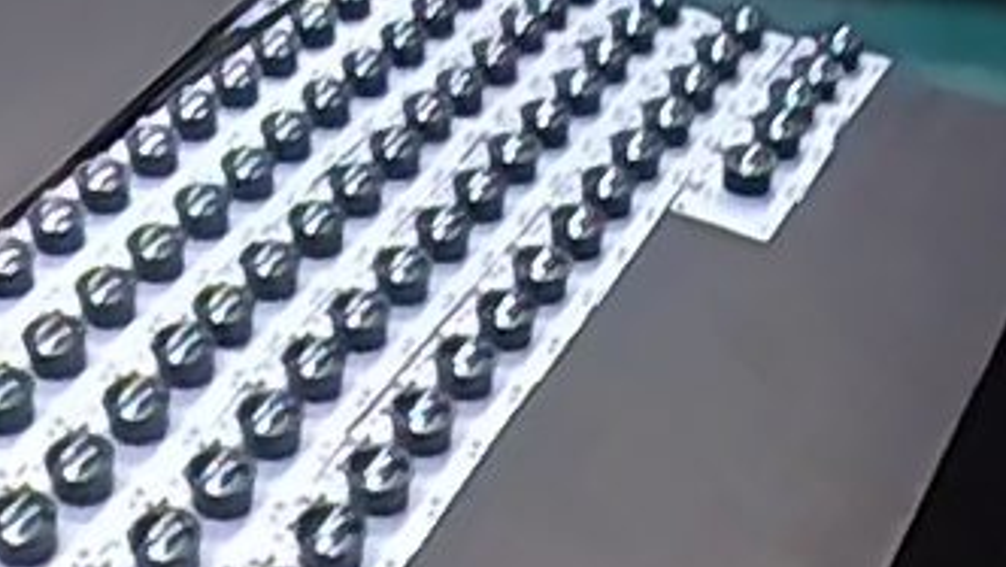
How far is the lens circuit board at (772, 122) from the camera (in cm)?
75.6
